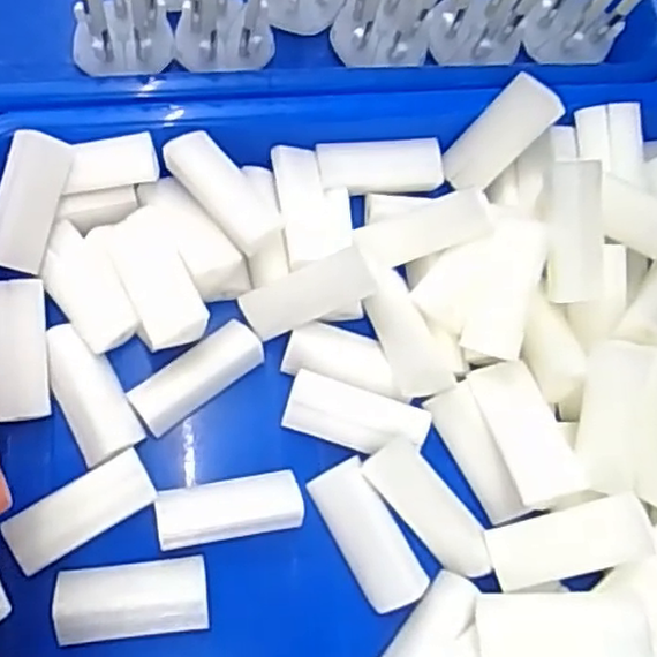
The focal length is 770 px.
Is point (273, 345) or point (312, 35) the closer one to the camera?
point (273, 345)

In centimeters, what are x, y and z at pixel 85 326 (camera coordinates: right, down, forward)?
(-8.1, -0.1, 24.9)

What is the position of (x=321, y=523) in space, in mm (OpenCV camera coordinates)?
(-3, 62, 255)

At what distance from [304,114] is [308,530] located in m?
0.142

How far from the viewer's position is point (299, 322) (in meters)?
0.258

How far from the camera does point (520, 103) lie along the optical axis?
0.273 meters

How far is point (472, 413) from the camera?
263 millimetres

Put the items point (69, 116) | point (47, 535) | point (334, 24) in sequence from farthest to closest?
point (334, 24) > point (69, 116) > point (47, 535)

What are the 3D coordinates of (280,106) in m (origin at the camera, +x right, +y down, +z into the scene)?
(-0.017, -0.079, 0.268)

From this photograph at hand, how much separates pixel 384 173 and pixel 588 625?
0.155 meters

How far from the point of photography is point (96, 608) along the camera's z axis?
0.745 ft

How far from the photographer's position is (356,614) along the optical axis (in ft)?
0.829

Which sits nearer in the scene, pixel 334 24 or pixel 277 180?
pixel 277 180

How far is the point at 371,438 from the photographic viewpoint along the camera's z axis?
258mm

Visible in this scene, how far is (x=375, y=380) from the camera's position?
0.848 feet

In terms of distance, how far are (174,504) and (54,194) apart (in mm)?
111

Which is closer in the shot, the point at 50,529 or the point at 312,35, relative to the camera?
the point at 50,529

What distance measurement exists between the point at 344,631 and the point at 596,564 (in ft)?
0.258

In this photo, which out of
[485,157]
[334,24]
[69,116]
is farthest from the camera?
[334,24]

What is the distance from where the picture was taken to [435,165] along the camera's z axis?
0.935ft

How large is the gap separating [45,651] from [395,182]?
19.3cm

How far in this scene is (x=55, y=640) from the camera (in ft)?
0.764

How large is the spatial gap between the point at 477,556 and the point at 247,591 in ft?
0.239
